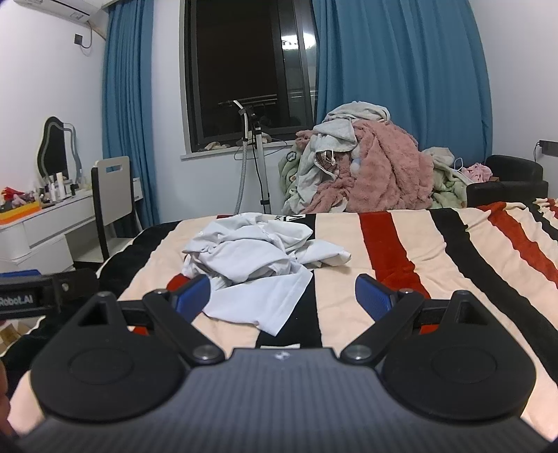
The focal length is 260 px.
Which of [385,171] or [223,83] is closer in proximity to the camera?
[385,171]

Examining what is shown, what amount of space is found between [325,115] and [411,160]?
70.1 centimetres

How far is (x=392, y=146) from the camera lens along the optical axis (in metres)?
1.155

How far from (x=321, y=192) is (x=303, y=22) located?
1395 mm

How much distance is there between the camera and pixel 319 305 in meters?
0.354

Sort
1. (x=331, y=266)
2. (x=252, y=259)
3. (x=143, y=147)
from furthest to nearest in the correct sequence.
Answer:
(x=143, y=147)
(x=331, y=266)
(x=252, y=259)

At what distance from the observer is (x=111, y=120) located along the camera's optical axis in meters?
1.637

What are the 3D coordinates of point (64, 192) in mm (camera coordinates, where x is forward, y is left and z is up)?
(1203, 1386, 149)

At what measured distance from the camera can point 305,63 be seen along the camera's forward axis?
1.690 m

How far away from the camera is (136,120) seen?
166.6 cm

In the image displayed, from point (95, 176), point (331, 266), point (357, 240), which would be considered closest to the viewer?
point (331, 266)

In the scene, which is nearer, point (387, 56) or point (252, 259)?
point (252, 259)

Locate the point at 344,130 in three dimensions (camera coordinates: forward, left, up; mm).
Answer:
(1250, -312, 439)

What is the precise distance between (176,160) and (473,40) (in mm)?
2607

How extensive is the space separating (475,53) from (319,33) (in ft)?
4.248

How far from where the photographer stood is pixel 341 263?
447 millimetres

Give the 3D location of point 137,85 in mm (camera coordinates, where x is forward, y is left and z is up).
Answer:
(1607, 1136, 1019)

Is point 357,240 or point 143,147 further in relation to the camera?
point 143,147

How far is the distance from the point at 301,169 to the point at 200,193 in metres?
0.902

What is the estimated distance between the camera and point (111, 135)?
1674 mm

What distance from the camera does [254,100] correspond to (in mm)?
1812

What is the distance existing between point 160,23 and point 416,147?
2151 millimetres

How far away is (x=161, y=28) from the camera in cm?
154.1
